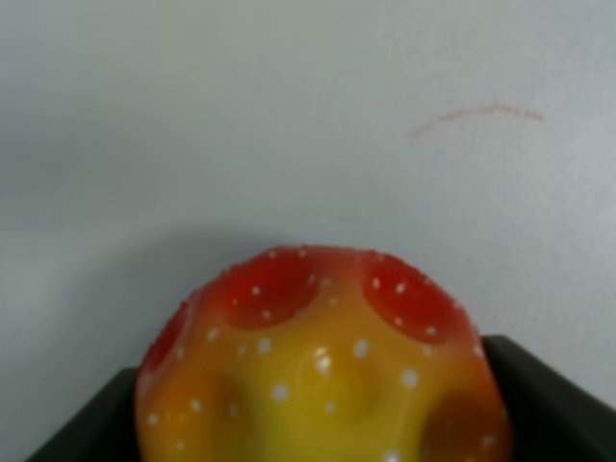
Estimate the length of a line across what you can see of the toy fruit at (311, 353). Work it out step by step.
Actual size: about 5.3 cm
Endpoints: (147, 353), (483, 353)
Size in the image = 483 - 147 = 336 px
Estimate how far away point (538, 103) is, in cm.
13.3
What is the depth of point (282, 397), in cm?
7.5
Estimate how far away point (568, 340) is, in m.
0.14
